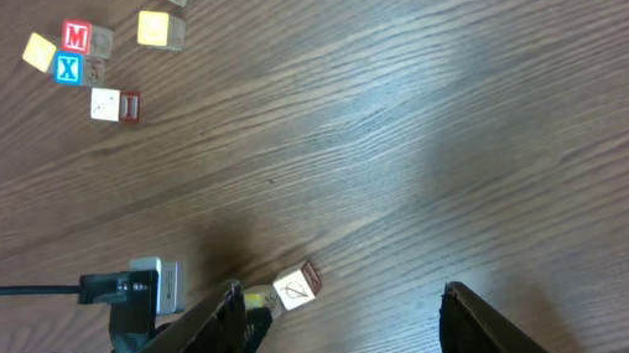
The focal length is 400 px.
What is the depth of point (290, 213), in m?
0.40
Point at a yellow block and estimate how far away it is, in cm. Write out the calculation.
Pixel: (40, 50)
Edges: (35, 67), (46, 38)
Size in pixels = √((46 − 35)² + (67 − 38)²) = 31 px
Actual size ≈ 3.1 cm
Depth = focal length × actual size ÷ size in pixels = 400 × 3.1 ÷ 31 = 40.0 cm
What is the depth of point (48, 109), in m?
0.43
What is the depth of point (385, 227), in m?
0.38
